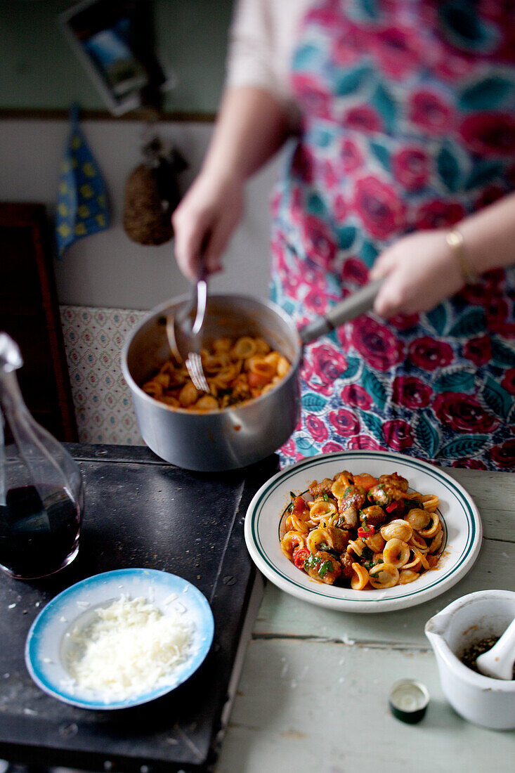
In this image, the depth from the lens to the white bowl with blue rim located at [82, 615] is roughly 1059 millimeters.
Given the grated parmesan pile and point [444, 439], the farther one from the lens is point [444, 439].
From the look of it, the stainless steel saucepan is 1021 millimeters from the camera.
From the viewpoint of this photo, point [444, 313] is 1193 millimeters away.
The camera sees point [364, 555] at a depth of 1110 millimeters.
